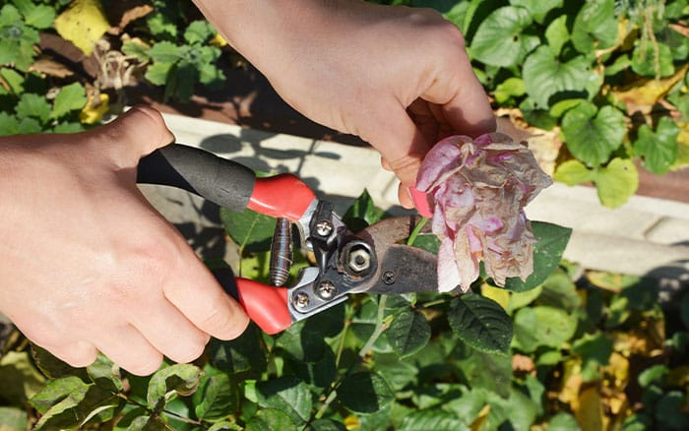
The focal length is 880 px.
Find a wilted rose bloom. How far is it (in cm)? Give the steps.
Location: (481, 208)
Endpoints: (468, 288), (479, 137)
Size in the image = sqrt((479 - 468)^2 + (288 - 137)^2) = 151 px
Actual size ≈ 7.2 cm
Depth = focal length * actual size / size in the image = 880 * 7.2 / 151 = 42.0 cm
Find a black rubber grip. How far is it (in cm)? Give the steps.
Location: (199, 174)
Endpoints: (141, 159), (253, 189)
Size in the image = sqrt((253 - 141)^2 + (189 - 159)^2) = 116 px
Actual size ≈ 6.1 cm
Depth = focal length * actual size / size in the image = 880 * 6.1 / 116 = 46.3 cm
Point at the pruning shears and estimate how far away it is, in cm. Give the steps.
Location: (314, 229)
Endpoints: (140, 161), (435, 288)
Size in the image = sqrt((435 - 140)^2 + (288 - 161)^2) = 321 px
Actual size ≈ 17.6 cm
Depth = focal length * actual size / size in the image = 880 * 17.6 / 321 = 48.2 cm
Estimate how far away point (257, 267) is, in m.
0.674
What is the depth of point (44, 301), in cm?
40.6
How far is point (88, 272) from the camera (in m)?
0.403
